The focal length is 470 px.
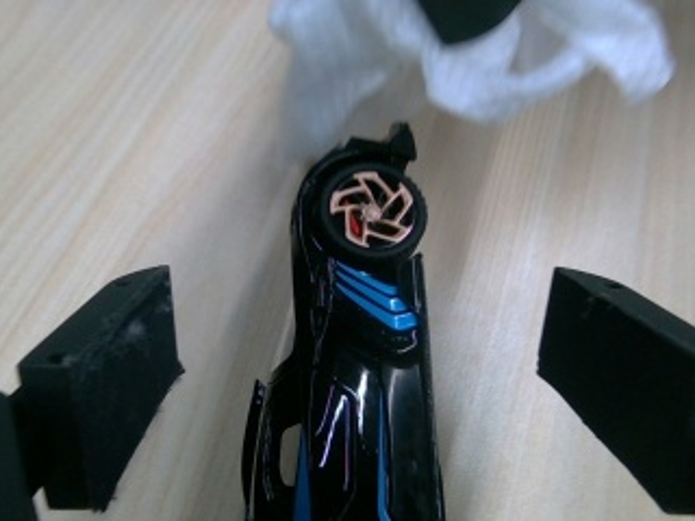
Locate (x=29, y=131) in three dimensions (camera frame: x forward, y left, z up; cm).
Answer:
(17.3, 12.2, 5.0)

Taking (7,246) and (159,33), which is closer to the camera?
(7,246)

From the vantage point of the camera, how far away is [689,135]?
0.19 meters

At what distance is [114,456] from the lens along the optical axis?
0.07 meters

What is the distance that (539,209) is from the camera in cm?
17.3

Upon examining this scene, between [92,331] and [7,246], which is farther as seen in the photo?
[7,246]

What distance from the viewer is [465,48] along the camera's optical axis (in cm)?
10.1

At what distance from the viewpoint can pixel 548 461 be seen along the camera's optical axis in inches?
5.50

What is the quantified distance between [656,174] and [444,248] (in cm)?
8.8

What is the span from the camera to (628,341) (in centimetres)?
7.8

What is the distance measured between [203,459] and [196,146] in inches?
4.32

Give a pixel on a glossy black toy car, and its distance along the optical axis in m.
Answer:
(361, 359), 0.073 m

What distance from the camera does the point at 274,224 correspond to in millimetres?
164

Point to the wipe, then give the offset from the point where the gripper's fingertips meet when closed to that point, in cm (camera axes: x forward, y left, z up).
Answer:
(476, 55), offset (-1.2, -2.5, 5.1)

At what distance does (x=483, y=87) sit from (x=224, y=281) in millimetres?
97

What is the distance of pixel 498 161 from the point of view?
0.591ft

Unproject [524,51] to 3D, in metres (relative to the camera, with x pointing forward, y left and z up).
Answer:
(0.106, -0.039, 0.046)
